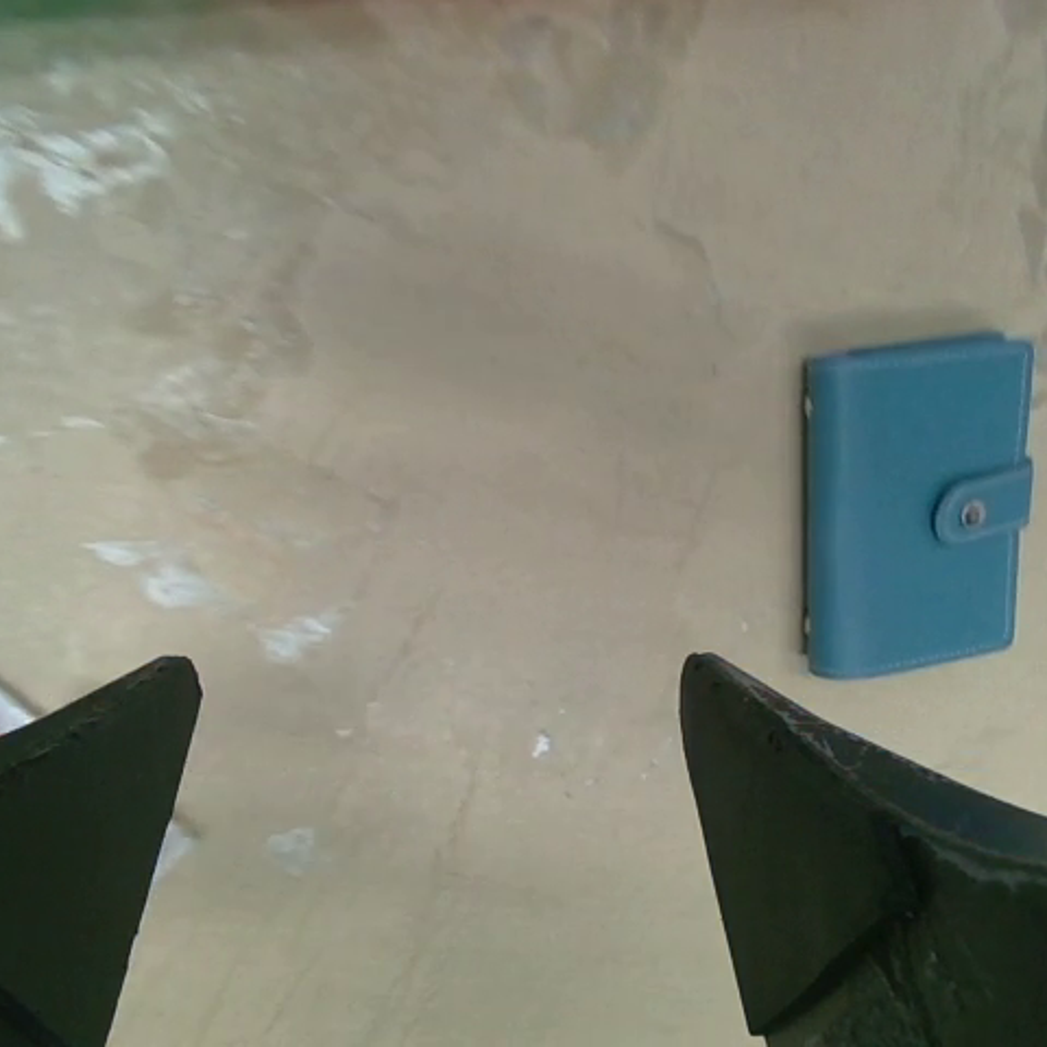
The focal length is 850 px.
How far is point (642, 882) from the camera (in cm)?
29.7
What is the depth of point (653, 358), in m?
0.256
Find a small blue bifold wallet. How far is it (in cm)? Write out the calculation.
Position in the image: (919, 470)
Opposite edges: (919, 343), (919, 666)
Size in pixels = 666 - 343 = 323 px
Physical size ~ 10.5 cm
Distance = focal length * physical size / size in pixels = 850 * 10.5 / 323 = 27.6 cm
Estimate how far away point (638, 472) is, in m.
0.263
